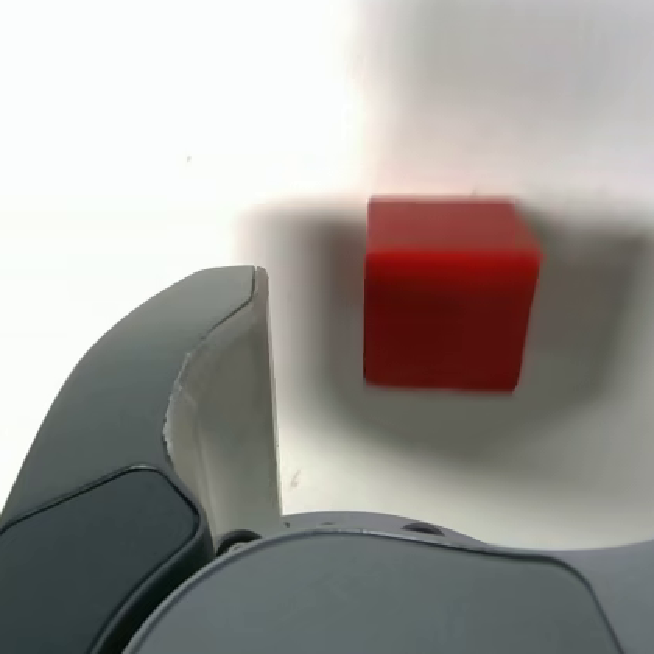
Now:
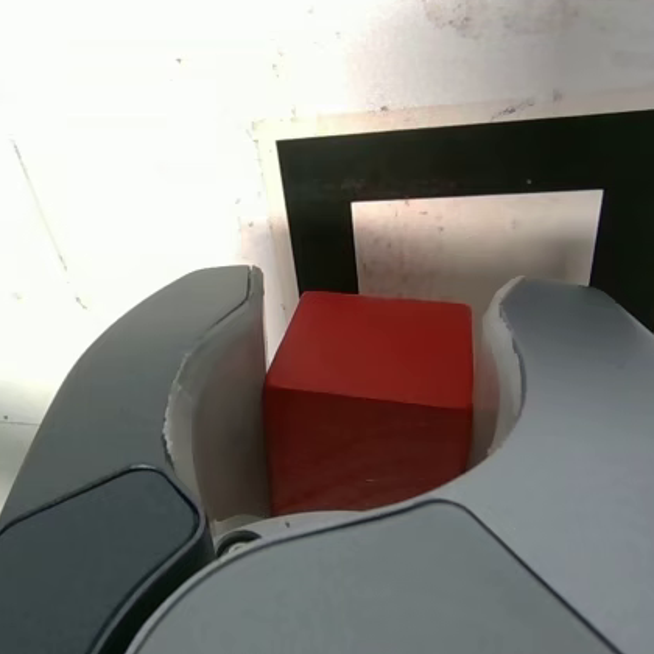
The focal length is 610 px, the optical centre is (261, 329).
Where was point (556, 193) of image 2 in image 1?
out of view
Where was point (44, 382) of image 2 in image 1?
out of view
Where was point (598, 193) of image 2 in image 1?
out of view
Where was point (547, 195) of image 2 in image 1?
out of view
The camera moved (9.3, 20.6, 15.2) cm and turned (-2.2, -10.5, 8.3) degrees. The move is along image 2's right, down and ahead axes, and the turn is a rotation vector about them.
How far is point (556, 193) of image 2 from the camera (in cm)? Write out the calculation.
Same point in image 1: out of view, so can't triangulate
Depth by eye ≈ 14.9 cm
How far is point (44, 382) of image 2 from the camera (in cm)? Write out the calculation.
Same point in image 1: out of view, so can't triangulate
Depth by eye ≈ 23.7 cm
